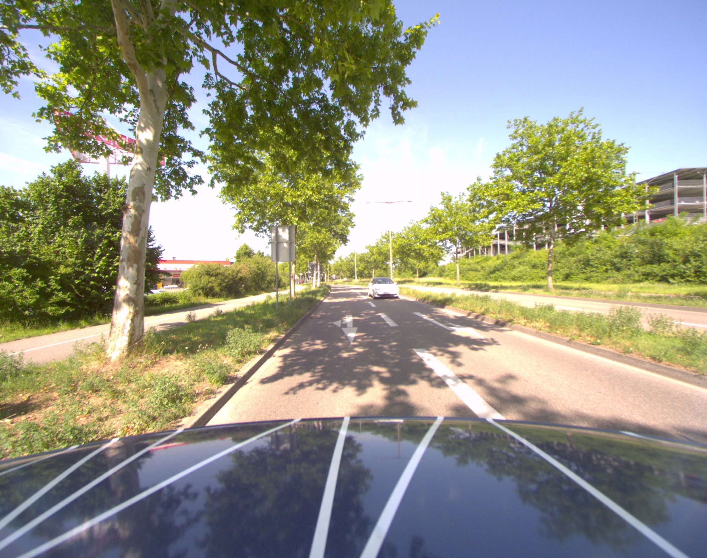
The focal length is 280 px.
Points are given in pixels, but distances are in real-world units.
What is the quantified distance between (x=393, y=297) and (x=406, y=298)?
1.33m

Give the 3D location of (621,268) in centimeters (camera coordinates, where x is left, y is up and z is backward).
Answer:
(-2629, 106, -2777)

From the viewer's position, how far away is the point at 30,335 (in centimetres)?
845

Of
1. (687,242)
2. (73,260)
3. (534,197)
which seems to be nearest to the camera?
(73,260)

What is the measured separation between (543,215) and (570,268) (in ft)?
63.3

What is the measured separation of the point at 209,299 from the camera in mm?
20635

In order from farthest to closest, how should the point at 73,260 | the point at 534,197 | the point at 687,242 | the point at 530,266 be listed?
the point at 530,266
the point at 687,242
the point at 534,197
the point at 73,260

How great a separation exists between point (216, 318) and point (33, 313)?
5.76m

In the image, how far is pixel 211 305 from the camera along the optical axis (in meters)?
18.7

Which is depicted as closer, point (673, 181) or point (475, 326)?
point (475, 326)

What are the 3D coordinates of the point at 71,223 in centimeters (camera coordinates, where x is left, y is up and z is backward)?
(1077, 213, -1033)

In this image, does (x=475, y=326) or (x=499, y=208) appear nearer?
(x=475, y=326)

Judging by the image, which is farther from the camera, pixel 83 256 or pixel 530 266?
pixel 530 266

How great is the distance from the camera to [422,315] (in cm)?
1160

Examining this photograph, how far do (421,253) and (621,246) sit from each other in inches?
982

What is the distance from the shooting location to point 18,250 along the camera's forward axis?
8.93 meters

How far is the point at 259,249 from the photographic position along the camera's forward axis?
6438cm

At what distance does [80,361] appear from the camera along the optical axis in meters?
5.08

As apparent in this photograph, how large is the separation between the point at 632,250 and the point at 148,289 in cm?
3966

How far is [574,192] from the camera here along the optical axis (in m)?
17.9

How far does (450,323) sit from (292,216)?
45.0ft

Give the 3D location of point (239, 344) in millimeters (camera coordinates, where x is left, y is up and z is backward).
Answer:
(2127, -1230, -5117)

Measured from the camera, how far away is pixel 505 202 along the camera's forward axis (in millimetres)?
18946
